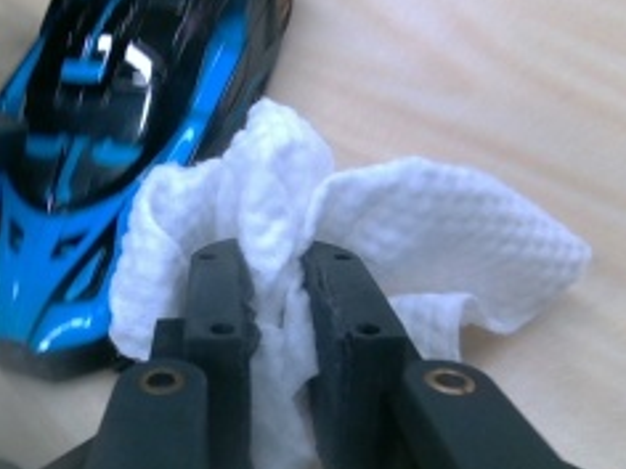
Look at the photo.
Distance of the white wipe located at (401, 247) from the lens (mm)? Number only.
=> 93
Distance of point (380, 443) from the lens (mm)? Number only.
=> 71
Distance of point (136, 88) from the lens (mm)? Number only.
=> 130
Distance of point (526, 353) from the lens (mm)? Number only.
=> 124
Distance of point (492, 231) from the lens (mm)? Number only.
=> 95
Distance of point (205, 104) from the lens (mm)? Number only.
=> 134
